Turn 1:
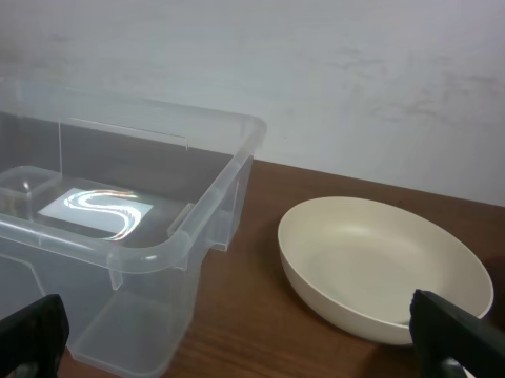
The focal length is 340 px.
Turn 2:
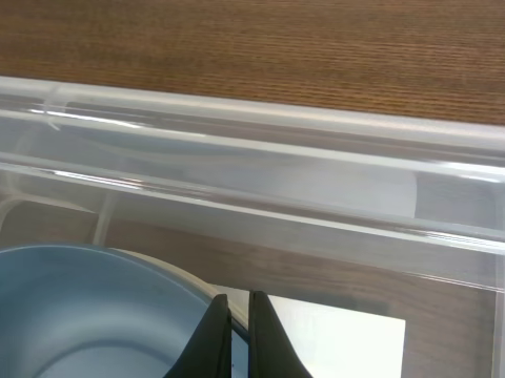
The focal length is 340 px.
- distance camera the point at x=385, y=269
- Approximately 174 mm.
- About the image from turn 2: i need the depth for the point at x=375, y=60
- Approximately 201 mm.
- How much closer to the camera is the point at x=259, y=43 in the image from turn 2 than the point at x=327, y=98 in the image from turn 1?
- 356 mm.
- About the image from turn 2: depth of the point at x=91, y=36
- Approximately 227 mm.
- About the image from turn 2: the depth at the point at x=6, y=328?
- Approximately 147 mm.
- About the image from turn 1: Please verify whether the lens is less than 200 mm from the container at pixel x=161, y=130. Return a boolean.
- False
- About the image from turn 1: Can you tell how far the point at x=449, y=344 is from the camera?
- Approximately 77 mm.
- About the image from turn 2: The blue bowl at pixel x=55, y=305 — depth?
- Approximately 147 mm.
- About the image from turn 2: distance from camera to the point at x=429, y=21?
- Approximately 202 mm.
